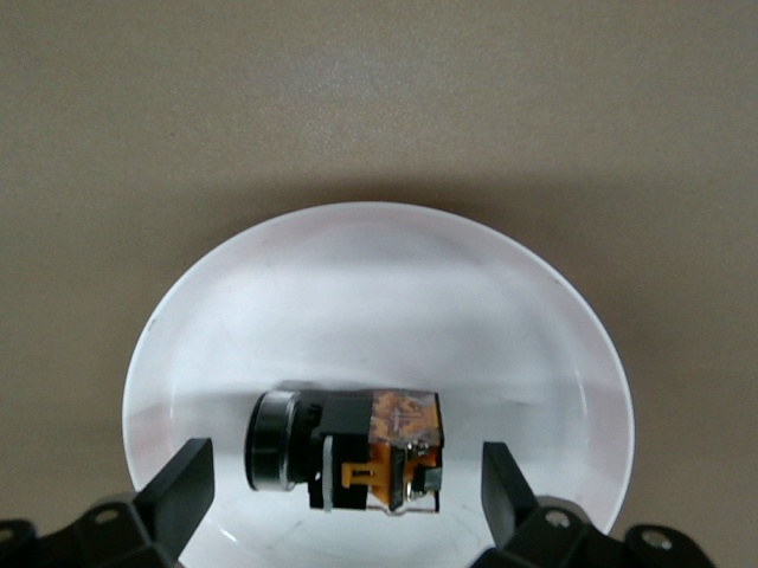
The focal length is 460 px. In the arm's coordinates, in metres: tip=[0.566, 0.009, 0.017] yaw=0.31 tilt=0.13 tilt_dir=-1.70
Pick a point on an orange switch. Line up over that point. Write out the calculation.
Orange switch: pixel (351, 456)
Spot straight below the gripper: (351, 452)
Error right in the picture ≈ 0.001 m
Error up in the picture ≈ 0.008 m
Picture right, in the arm's axes = (cos(yaw), sin(yaw)) = (cos(0.31), sin(0.31)) = (0.952, 0.305)
Picture up, in the arm's axes = (-sin(yaw), cos(yaw)) = (-0.305, 0.952)
Move = error right * picture right + error up * picture up = 0.001 * (0.952, 0.305) + 0.008 * (-0.305, 0.952) = (-0.001, 0.008) m
Goal = tip + move = (0.566, 0.009) + (-0.001, 0.008) = (0.565, 0.017) m
Distance to move = sqrt((-0.001)^2 + 0.008^2) = 0.008 m
Lined up before moving (within 0.02 m)? 0.008 < 0.02, so yes
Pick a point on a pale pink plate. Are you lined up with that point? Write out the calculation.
Pale pink plate: pixel (379, 284)
Spot straight below the gripper: (351, 452)
Error right in the picture ≈ 0.010 m
Error up in the picture ≈ 0.058 m
Picture right, in the arm's axes = (cos(yaw), sin(yaw)) = (cos(0.31), sin(0.31)) = (0.952, 0.305)
Picture up, in the arm's axes = (-sin(yaw), cos(yaw)) = (-0.305, 0.952)
Move = error right * picture right + error up * picture up = 0.010 * (0.952, 0.305) + 0.058 * (-0.305, 0.952) = (-0.008, 0.058) m
Goal = tip + move = (0.566, 0.009) + (-0.008, 0.058) = (0.558, 0.067) m
Distance to move = sqrt((-0.008)^2 + 0.058^2) = 0.059 m
Lined up (within 0.02 m)? 0.059 >= 0.02, so no
